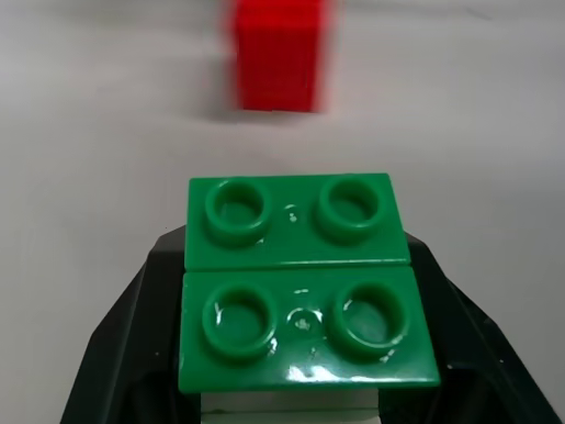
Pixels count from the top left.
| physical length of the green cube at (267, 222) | 1.4in |
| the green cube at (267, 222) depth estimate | 2.7in |
